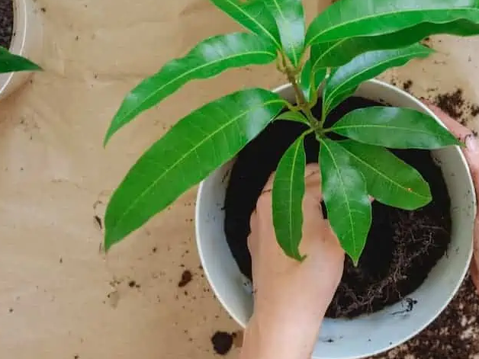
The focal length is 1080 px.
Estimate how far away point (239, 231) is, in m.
0.868
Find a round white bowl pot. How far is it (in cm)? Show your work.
Location: (368, 324)
Edge pixels: (203, 267), (470, 247)
Span in pixels = sqrt((470 - 203)^2 + (267 - 247)^2) = 268 px
Physical span: about 20.8 cm
Depth = focal length * physical span / span in pixels = 1080 * 20.8 / 268 = 83.8 cm
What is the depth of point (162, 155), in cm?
63.2
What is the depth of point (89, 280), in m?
0.954
